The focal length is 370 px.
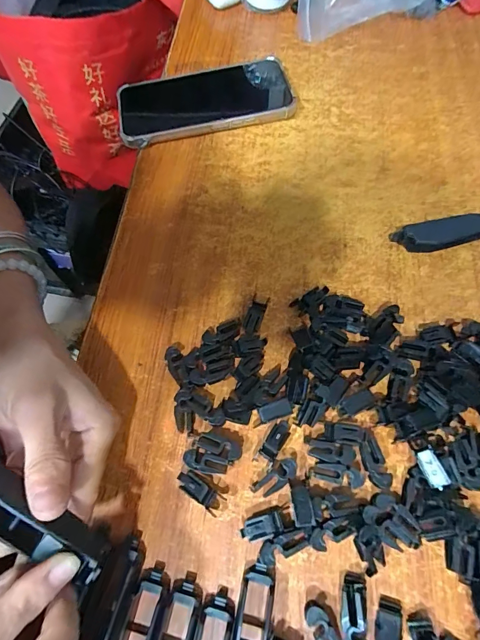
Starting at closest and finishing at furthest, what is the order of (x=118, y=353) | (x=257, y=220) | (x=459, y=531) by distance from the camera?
1. (x=459, y=531)
2. (x=118, y=353)
3. (x=257, y=220)

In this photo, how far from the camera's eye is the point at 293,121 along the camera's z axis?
0.348 metres

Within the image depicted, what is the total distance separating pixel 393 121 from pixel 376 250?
0.493 ft

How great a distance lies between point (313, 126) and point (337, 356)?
0.755ft

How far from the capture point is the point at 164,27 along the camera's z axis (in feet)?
1.761

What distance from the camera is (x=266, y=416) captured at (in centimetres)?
23.4

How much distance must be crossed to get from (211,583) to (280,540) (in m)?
0.045

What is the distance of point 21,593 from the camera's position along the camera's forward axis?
14.7 cm

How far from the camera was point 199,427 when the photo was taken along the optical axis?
0.787 feet

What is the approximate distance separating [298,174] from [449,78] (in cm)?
20.3

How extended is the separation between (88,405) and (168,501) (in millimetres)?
76

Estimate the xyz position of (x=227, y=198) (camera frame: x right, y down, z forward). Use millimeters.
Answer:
(-11, -105, 315)

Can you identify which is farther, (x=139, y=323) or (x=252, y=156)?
(x=252, y=156)

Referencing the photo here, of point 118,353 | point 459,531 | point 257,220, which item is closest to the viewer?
point 459,531

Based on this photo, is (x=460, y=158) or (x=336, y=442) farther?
(x=460, y=158)

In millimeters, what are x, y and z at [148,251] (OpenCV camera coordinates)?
(-74, -55, 294)

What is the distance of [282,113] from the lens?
0.339m

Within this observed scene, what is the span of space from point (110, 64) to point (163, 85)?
0.226 m

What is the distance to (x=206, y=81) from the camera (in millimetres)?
369

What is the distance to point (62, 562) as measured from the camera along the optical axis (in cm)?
15.8

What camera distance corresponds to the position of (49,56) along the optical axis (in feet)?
1.571

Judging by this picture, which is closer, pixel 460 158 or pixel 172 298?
pixel 172 298

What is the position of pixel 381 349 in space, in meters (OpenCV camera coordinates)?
(0.091, 0.019, 0.246)
